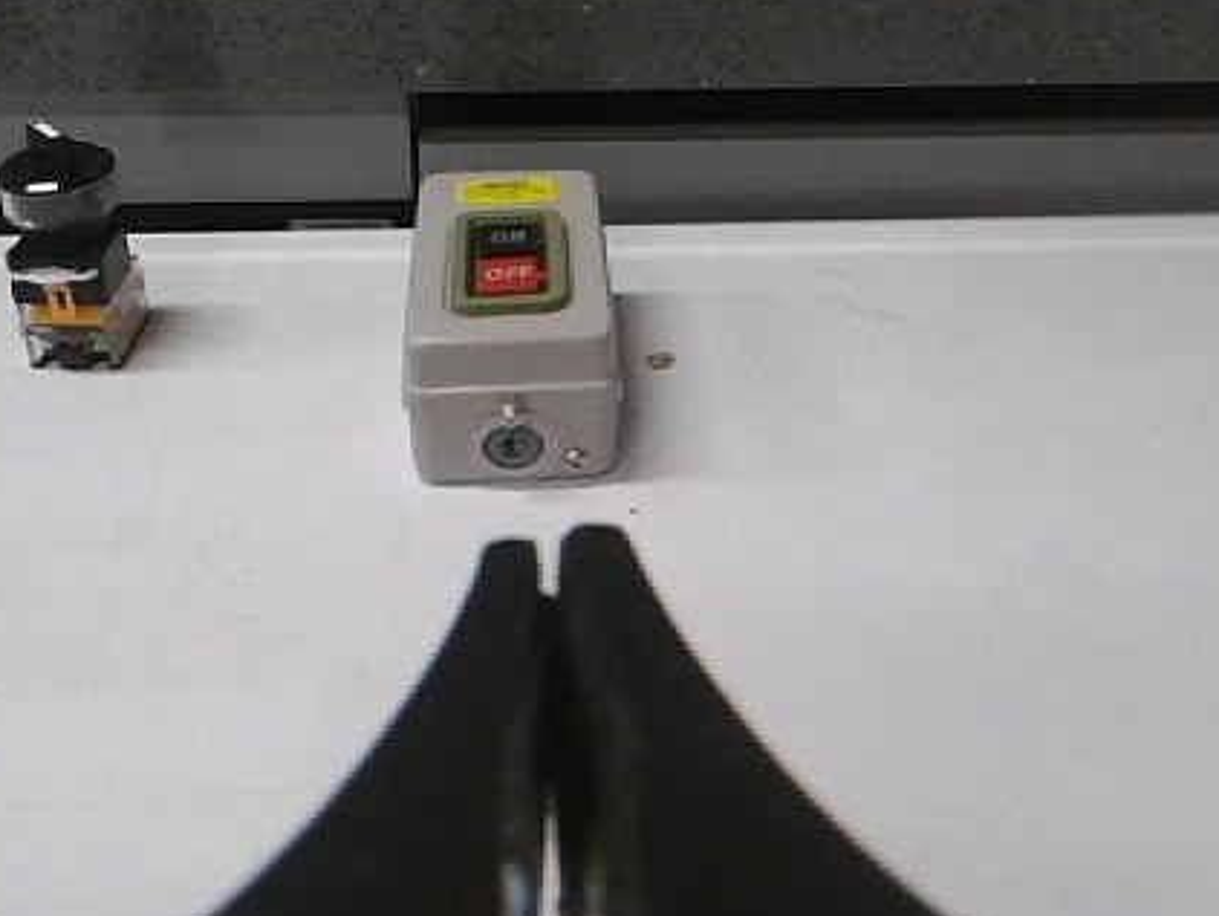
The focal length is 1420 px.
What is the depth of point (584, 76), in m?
0.488
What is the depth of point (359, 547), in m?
0.374
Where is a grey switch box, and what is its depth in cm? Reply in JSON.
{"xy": [515, 327], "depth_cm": 37.5}
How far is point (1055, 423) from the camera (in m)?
0.416
